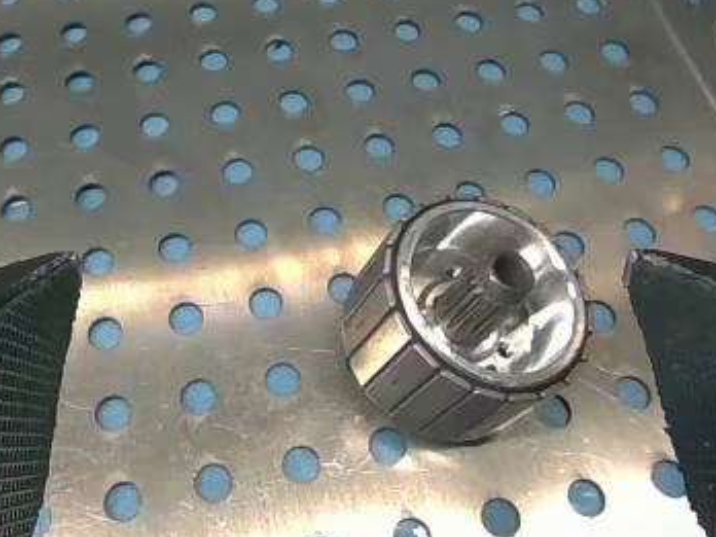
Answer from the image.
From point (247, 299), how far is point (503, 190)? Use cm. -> 6.7 cm
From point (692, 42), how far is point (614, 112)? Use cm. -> 3.1 cm
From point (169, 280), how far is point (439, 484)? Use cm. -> 7.1 cm
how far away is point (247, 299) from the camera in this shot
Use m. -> 0.180 m
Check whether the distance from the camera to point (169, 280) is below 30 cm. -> Yes
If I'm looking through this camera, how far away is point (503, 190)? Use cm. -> 19.9 cm
